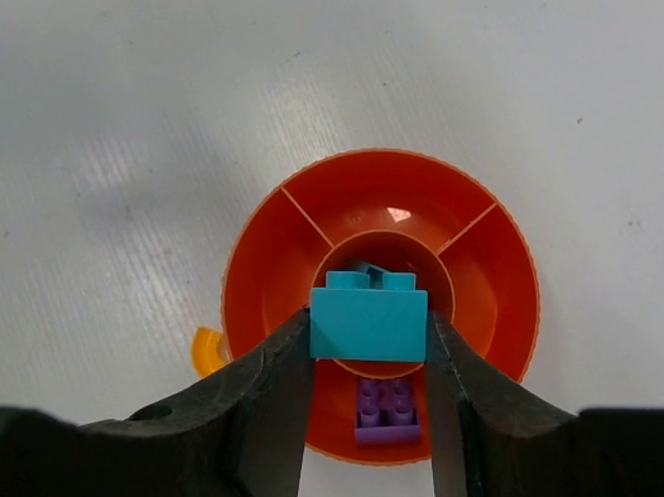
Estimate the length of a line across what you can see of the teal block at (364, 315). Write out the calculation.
Real size ≈ 3.0 cm
Endpoints: (311, 314), (426, 317)
Size in the image = sqrt((426 - 311)^2 + (317 - 314)^2) = 115 px
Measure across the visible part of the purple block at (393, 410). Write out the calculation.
Real size ≈ 2.8 cm
Endpoints: (358, 412), (416, 410)
Size in the image = sqrt((416 - 358)^2 + (412 - 410)^2) = 58 px
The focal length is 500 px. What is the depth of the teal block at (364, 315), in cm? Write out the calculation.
Depth = focal length * real size / size in the image = 500 * 3.0 / 115 = 13.0 cm
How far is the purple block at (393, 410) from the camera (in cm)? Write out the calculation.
Depth = focal length * real size / size in the image = 500 * 2.8 / 58 = 24.1 cm
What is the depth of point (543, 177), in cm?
34.4
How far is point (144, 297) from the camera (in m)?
0.317
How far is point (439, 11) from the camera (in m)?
0.356
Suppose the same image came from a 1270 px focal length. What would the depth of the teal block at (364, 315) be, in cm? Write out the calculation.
Depth = focal length * real size / size in the image = 1270 * 3.0 / 115 = 33.1 cm
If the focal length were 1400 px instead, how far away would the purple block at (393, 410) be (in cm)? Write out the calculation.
Depth = focal length * real size / size in the image = 1400 * 2.8 / 58 = 67.6 cm
